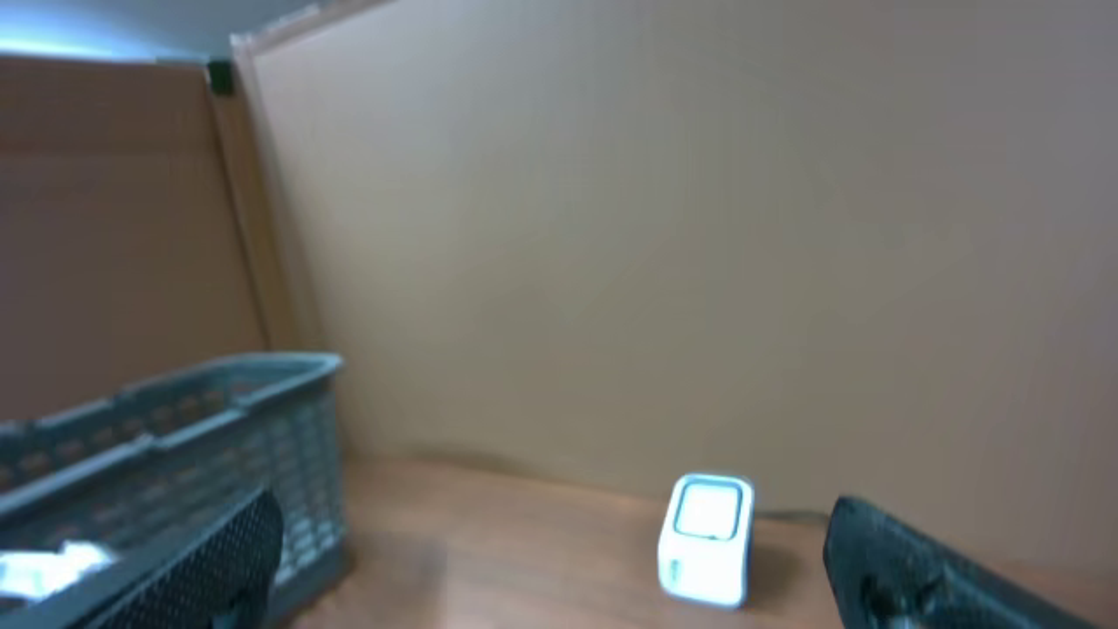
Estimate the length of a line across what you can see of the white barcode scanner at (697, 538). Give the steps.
Physical size: about 9.2 cm
Edge pixels: (661, 536), (750, 543)
Apparent size = sqrt((750 - 661)^2 + (543 - 536)^2) = 89 px
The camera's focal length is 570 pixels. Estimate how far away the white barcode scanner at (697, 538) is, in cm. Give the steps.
Depth = focal length * physical size / apparent size = 570 * 9.2 / 89 = 58.9 cm
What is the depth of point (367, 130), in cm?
91.4
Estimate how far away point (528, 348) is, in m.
0.857
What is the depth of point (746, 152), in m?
0.623
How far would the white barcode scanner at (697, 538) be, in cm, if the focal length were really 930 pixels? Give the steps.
Depth = focal length * physical size / apparent size = 930 * 9.2 / 89 = 96.1 cm
